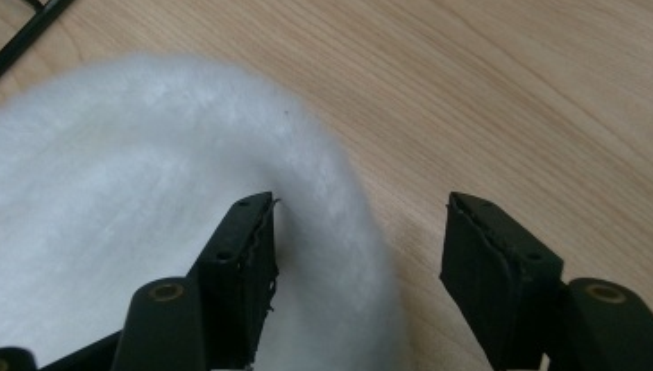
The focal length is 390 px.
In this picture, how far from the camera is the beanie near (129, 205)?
Roughly 13.8 cm.
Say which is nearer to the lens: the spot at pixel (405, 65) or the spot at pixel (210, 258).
The spot at pixel (210, 258).
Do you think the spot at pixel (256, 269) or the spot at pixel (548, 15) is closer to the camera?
The spot at pixel (256, 269).
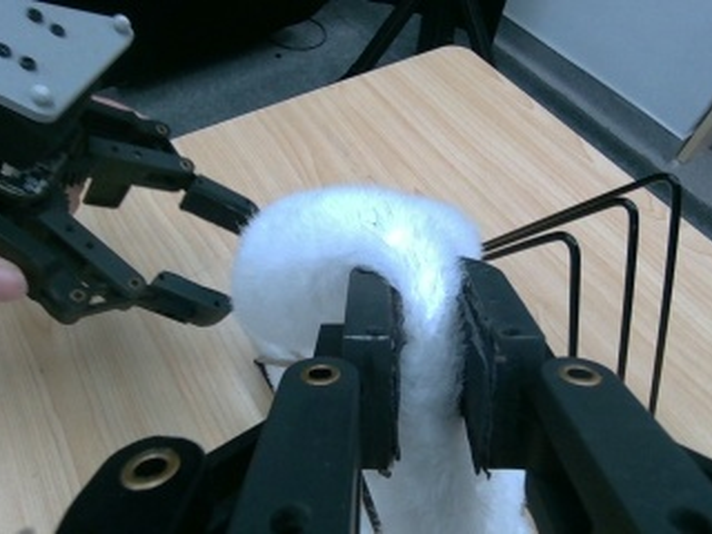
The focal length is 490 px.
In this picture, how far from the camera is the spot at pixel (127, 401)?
Roughly 30.4 cm.
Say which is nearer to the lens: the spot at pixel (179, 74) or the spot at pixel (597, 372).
The spot at pixel (597, 372).
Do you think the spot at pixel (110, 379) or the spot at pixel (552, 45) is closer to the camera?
The spot at pixel (110, 379).
